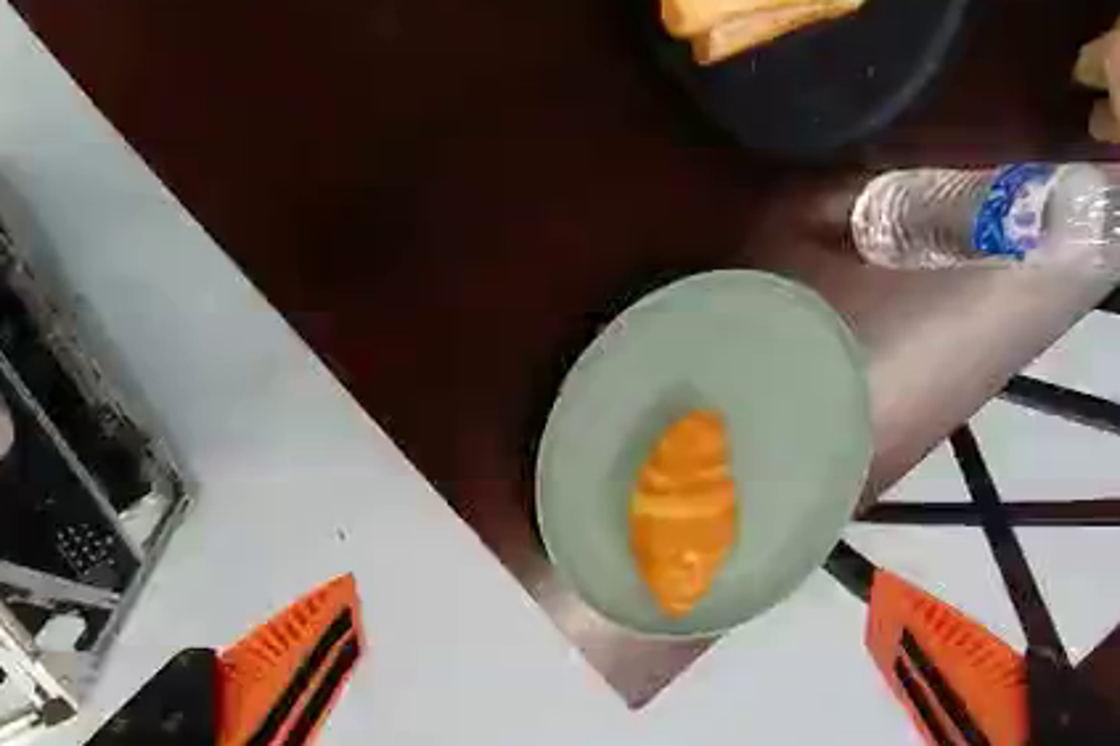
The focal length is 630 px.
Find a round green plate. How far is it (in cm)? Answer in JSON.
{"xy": [777, 345], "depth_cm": 42.7}
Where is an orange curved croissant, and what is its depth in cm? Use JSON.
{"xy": [684, 509], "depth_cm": 39.8}
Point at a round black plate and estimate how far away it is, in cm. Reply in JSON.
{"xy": [782, 104], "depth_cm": 38.1}
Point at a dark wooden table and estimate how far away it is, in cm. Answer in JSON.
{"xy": [266, 104], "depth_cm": 29.0}
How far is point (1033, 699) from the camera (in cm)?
11.9
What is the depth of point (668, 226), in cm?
38.3
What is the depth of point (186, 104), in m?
0.28
